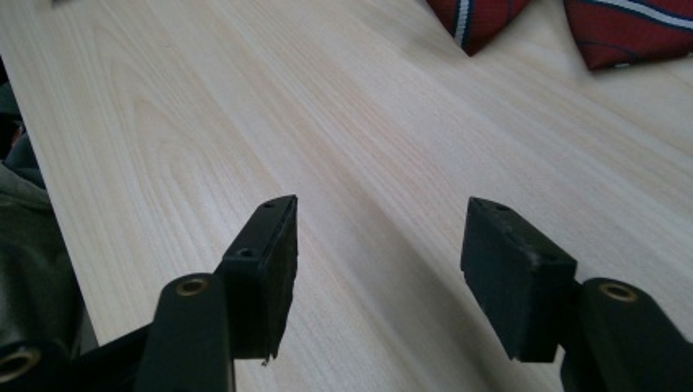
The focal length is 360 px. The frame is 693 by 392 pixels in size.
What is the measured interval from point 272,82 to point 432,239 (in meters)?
0.112

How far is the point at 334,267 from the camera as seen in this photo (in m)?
0.141

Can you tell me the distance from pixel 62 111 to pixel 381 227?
211mm

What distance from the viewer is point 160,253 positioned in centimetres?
16.3

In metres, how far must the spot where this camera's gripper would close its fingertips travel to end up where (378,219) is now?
0.031

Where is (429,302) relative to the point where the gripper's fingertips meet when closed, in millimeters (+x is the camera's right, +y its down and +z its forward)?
(21, 32, 16)

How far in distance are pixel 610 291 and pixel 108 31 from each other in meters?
0.289

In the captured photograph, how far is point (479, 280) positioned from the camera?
0.091 meters

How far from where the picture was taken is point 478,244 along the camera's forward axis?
0.091 m

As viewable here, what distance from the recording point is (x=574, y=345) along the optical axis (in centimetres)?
6.6

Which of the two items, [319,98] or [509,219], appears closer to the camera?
[509,219]

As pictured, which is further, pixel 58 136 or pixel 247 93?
pixel 58 136

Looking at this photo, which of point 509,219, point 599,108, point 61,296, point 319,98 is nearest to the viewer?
point 509,219

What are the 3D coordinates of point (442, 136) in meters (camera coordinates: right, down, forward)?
(0.040, -0.025, 0.148)

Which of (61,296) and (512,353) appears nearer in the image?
(512,353)

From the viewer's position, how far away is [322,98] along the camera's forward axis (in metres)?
0.169

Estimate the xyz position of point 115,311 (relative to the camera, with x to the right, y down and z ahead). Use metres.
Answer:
(-0.104, 0.052, 0.159)

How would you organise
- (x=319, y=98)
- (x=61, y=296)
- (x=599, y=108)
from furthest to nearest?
(x=61, y=296)
(x=319, y=98)
(x=599, y=108)

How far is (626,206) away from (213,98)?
18.7cm

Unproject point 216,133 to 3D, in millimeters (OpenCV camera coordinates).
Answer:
(-65, -32, 179)

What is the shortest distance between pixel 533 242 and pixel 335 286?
0.083m

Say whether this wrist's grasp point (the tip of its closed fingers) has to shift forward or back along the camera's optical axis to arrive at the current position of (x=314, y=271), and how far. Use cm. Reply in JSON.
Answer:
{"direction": "forward", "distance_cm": 3.0}

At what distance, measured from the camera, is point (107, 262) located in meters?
0.169

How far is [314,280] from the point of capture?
14.2 cm

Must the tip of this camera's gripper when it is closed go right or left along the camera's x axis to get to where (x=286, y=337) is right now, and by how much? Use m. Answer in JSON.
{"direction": "left", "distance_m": 0.032}

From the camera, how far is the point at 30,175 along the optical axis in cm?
27.9

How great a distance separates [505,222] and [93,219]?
0.633 feet
